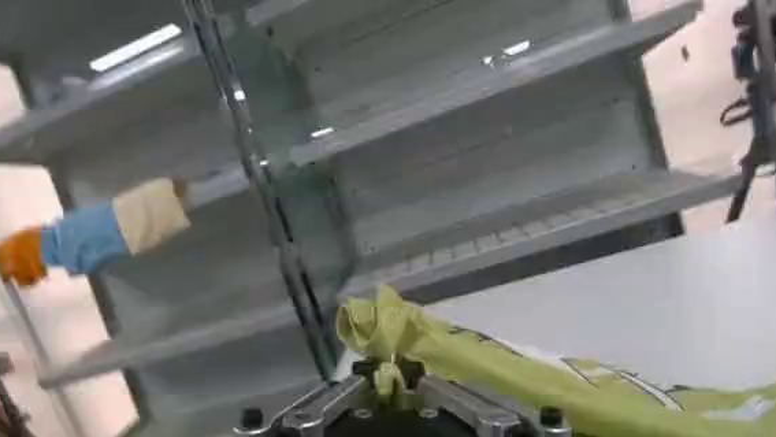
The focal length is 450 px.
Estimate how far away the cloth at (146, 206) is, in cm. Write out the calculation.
True span ≈ 14.9 cm
Endpoints: (138, 186), (161, 241)
Span in pixels = sqrt((161 - 138)^2 + (241 - 186)^2) = 60 px
Depth = focal length * true span / span in pixels = 450 * 14.9 / 60 = 111.8 cm
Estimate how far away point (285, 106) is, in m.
1.205
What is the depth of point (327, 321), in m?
1.045
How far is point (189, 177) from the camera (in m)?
1.530
